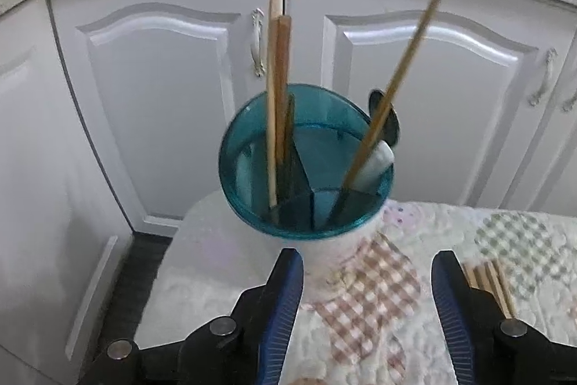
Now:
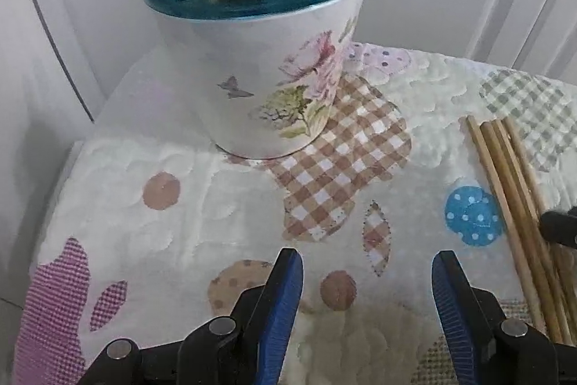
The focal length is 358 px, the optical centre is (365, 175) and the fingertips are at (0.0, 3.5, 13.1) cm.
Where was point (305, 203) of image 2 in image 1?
[345, 337]
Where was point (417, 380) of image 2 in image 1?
out of view
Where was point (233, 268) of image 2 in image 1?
[295, 383]
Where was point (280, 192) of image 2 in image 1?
[326, 329]
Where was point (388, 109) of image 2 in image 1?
[403, 261]
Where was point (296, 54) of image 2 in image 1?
[343, 253]
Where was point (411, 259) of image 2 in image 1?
[420, 375]
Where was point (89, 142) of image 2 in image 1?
[162, 276]
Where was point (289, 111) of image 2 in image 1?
[334, 279]
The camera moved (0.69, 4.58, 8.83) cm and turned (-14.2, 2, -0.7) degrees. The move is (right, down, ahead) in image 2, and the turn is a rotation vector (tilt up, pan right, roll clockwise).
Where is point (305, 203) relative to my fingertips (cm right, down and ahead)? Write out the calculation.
Same point in image 1: (345, 337)
Lens distortion: too large to triangulate
Depth by eye ~ 20.7 cm
Right of the camera = (x - centre x) * depth / focal length = (305 - 365) * 20.7 / 358 = -3.5 cm
Down from the camera = (y - centre y) * depth / focal length = (203 - 175) * 20.7 / 358 = 1.6 cm
Offset = (right, down, depth) - fingertips = (-3.5, 1.6, 20.7) - (0.0, 3.5, 13.1) = (-3.5, -1.9, 7.6) cm
Between the fingers? no
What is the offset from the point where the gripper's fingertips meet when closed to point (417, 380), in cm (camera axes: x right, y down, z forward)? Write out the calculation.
Same point in image 1: out of view, so can't triangulate
Depth by eye ~ 15.9 cm
Right of the camera ~ 2.6 cm
Down from the camera ~ 10.4 cm
Offset = (right, down, depth) - fingertips = (2.6, 10.4, 15.9) - (0.0, 3.5, 13.1) = (2.6, 6.9, 2.8) cm
Between the fingers? no
